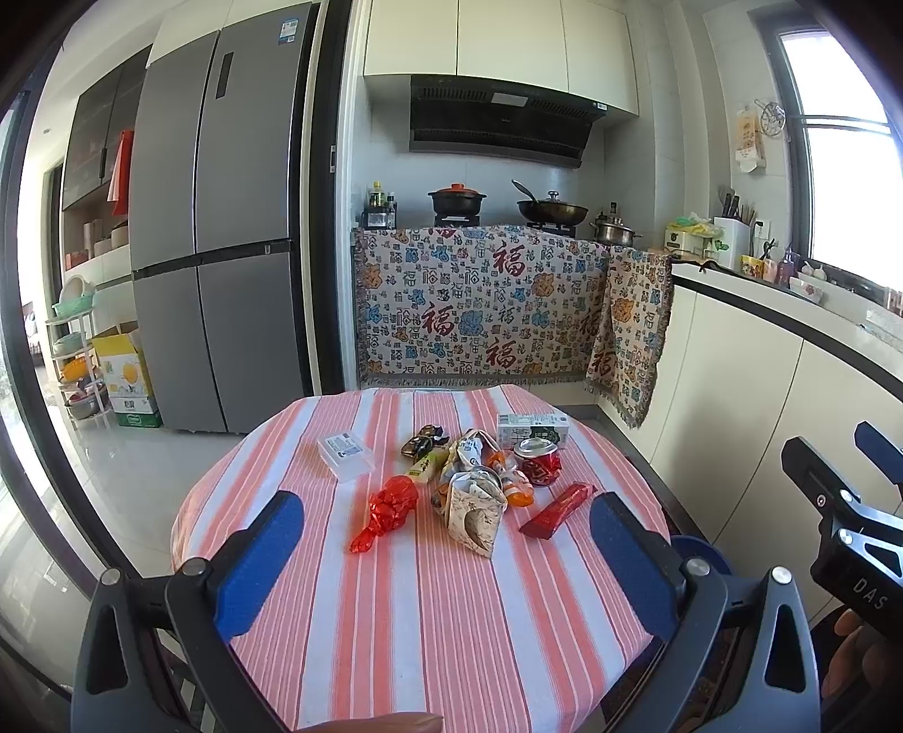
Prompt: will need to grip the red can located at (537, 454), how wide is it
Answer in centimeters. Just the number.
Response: 5.7

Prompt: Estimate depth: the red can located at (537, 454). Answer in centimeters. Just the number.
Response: 47.2

